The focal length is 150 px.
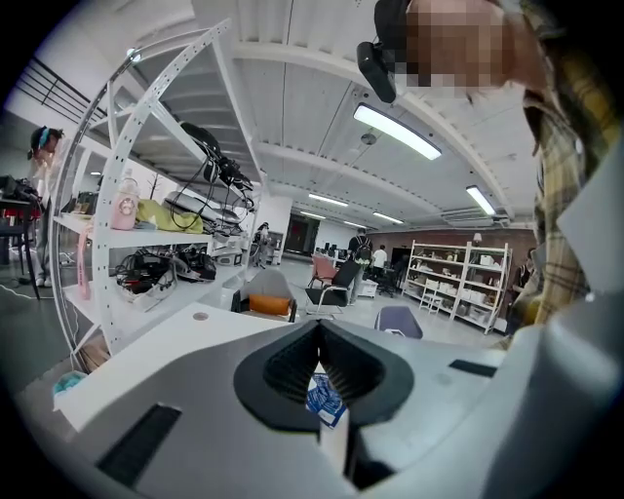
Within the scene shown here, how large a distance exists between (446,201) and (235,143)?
451.0 centimetres

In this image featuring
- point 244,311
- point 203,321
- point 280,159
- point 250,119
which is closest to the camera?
point 203,321

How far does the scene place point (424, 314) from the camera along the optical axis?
295.4 centimetres

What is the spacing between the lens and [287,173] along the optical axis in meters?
3.853

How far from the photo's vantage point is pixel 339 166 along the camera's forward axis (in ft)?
9.439

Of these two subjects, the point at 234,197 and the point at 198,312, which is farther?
the point at 234,197

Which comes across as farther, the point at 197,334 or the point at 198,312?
the point at 198,312

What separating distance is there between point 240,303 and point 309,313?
136.4 centimetres

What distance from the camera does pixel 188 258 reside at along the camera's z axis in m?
1.093

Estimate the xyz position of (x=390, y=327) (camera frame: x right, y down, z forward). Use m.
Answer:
(0.473, 0.513, 0.785)

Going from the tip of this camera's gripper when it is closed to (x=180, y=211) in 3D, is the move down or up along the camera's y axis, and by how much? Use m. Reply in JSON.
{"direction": "up", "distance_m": 0.274}

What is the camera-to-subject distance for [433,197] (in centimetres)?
302.8

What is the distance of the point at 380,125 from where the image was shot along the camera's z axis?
4.147 feet

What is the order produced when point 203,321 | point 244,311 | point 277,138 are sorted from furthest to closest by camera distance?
point 277,138
point 244,311
point 203,321

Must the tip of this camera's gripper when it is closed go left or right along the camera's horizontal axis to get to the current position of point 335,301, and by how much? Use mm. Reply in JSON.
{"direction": "right", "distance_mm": 281}

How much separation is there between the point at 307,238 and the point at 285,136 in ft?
10.601

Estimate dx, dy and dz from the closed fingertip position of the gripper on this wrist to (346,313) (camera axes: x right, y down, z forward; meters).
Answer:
(0.593, 1.211, 2.453)

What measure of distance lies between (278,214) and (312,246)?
1.577 meters

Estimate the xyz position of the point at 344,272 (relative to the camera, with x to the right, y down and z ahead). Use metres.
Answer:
(0.446, 0.394, 2.114)

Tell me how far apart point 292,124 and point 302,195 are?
273.9cm

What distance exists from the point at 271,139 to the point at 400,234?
4882 millimetres

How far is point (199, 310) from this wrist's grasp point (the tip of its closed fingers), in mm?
633

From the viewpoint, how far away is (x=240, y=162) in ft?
4.751

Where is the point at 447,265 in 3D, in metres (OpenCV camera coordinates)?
(3.840, 0.580, 3.389)

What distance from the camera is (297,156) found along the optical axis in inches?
106.87

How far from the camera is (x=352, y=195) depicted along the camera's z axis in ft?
14.318

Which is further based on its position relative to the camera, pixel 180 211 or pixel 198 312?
pixel 180 211
